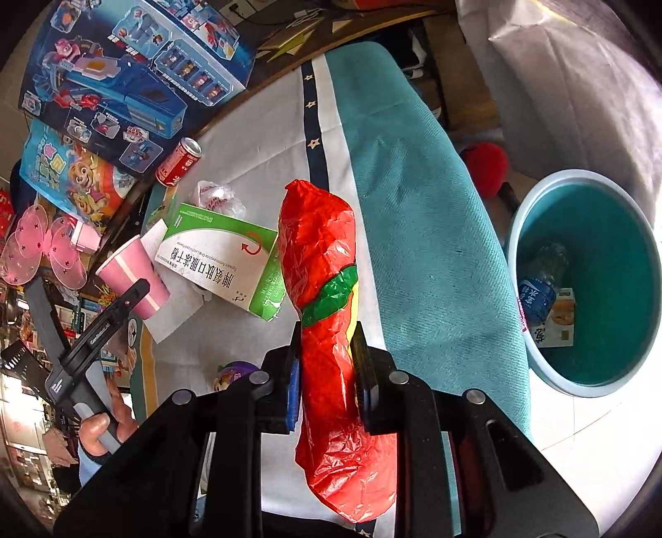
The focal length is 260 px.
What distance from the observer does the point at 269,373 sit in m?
0.078

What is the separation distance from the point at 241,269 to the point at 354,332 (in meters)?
0.135

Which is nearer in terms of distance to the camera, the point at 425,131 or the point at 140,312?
the point at 425,131

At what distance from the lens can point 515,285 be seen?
178 mm

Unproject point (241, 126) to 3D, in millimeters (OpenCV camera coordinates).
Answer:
(-147, -239, 368)

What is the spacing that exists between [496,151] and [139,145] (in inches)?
34.21

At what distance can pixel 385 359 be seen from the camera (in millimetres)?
88

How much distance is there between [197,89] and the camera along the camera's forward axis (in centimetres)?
35.1

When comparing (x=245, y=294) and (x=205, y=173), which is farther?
(x=205, y=173)

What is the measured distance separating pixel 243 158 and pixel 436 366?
34.3cm

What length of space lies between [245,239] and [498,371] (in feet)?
0.731

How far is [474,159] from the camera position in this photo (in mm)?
509

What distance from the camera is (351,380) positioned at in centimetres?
8.6

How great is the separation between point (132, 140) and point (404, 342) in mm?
664

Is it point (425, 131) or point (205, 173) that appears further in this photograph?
point (205, 173)

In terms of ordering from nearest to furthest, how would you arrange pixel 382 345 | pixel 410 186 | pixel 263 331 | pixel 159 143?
pixel 382 345 < pixel 410 186 < pixel 263 331 < pixel 159 143

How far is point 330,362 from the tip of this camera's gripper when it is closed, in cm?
4.1

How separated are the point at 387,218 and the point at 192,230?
18.8 cm

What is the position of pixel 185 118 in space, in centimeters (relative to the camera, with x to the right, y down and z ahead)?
(-30.0, -31.3, 40.9)

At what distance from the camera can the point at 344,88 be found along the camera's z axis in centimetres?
27.4

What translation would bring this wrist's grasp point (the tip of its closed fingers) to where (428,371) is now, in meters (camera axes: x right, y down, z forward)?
(0.067, 0.034, 0.023)

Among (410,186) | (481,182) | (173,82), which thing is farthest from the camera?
(481,182)

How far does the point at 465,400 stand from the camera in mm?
62

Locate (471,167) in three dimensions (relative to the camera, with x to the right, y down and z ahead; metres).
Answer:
(0.355, -0.245, 0.521)

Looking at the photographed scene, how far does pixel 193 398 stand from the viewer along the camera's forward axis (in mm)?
63

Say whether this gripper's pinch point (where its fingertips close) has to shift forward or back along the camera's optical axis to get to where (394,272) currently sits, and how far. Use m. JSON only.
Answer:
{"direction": "forward", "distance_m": 0.054}

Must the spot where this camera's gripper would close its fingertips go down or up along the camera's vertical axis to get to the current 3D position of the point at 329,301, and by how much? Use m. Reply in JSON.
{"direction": "up", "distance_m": 0.023}
